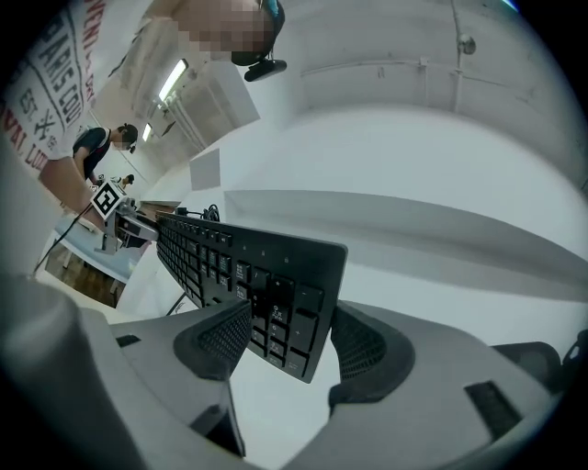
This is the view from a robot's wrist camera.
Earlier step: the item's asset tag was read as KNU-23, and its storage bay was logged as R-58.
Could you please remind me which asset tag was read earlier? KNU-23
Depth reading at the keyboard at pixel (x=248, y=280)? 97 millimeters
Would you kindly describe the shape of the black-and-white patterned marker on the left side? The marker is square.
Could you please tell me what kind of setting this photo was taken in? An indoor room with white walls
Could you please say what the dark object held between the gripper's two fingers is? A computer keyboard
